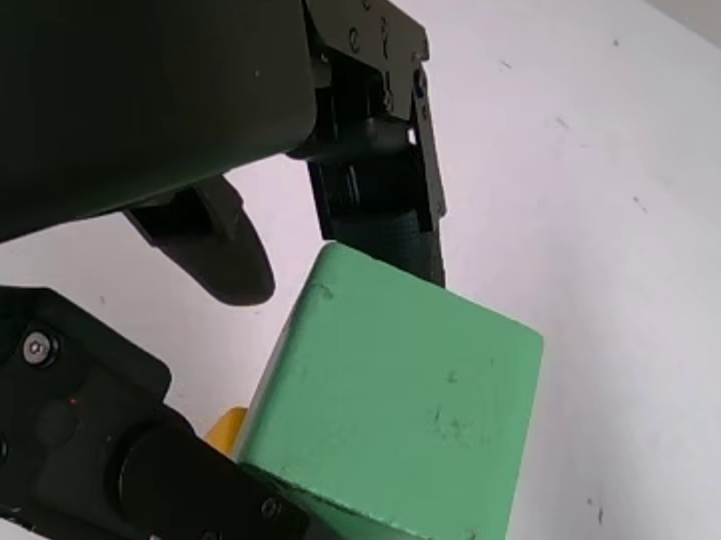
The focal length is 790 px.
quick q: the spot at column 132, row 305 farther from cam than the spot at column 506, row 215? no
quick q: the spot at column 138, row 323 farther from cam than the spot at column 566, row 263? no
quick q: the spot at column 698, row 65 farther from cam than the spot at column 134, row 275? yes
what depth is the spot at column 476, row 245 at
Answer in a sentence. The distance between the lens and the spot at column 476, row 245 is 0.415 m.
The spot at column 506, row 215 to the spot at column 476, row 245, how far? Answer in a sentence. The spot at column 506, row 215 and the spot at column 476, row 245 sit about 0.034 m from each other.
